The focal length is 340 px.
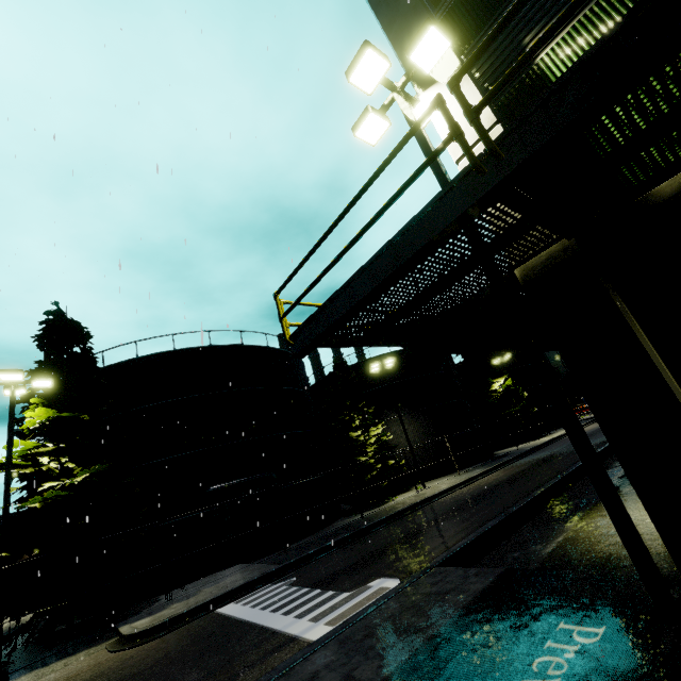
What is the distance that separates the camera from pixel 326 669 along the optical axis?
5258mm

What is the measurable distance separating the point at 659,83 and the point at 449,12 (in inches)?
235

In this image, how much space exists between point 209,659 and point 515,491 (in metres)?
13.3

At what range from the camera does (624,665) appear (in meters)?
3.61

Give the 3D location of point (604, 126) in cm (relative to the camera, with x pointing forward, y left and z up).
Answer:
(337, -262, 212)

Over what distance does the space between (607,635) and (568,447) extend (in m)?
24.6

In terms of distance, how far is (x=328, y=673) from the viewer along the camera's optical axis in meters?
5.15

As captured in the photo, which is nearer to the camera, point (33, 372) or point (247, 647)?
point (247, 647)

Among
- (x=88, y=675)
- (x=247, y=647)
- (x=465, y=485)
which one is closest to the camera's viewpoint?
(x=247, y=647)

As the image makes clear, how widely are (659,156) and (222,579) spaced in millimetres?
18274

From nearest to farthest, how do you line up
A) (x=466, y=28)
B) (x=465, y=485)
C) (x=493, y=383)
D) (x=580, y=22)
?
(x=580, y=22), (x=466, y=28), (x=465, y=485), (x=493, y=383)

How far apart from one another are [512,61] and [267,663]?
39.6 ft

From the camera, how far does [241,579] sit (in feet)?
43.7

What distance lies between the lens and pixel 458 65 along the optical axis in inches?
260

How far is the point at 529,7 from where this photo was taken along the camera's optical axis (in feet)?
19.1

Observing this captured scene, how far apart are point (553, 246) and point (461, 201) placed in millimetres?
2780

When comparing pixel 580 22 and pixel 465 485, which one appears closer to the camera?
pixel 580 22

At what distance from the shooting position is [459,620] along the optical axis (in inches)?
216

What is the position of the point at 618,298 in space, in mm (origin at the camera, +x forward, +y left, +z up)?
(4719, -3856, 582)

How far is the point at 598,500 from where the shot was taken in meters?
10.4

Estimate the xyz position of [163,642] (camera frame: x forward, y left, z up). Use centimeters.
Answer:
(970, 505, -860)

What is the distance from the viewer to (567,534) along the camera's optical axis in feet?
28.2

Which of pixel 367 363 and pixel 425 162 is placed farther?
pixel 367 363
